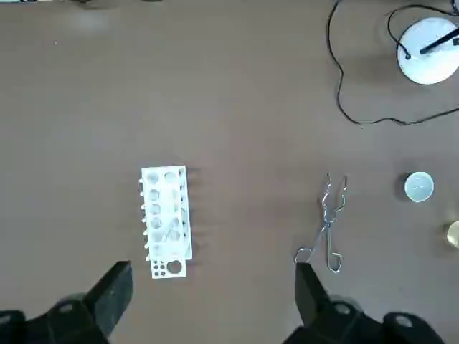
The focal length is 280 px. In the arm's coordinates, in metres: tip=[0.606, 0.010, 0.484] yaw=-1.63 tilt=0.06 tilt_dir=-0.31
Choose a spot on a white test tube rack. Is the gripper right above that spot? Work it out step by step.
White test tube rack: at (165, 221)
Going straight down, the gripper lands at: (227, 184)
Gap right in the picture ≈ -0.121 m
Gap up in the picture ≈ -0.064 m
Picture right, in the arm's axes = (cos(yaw), sin(yaw)) = (cos(-1.63), sin(-1.63)) = (-0.059, -0.998)
Picture up, in the arm's axes = (-sin(yaw), cos(yaw)) = (0.998, -0.059)
Move = gap right * picture right + gap up * picture up = -0.121 * (-0.059, -0.998) + (-0.064) * (0.998, -0.059) = (-0.057, 0.125) m
Goal = tip + move = (0.606, 0.010) + (-0.057, 0.125) = (0.549, 0.135) m
Length of the move = sqrt((-0.057)^2 + 0.125^2) = 0.137 m
Lined up (within 0.02 m)? 0.137 >= 0.02, so no
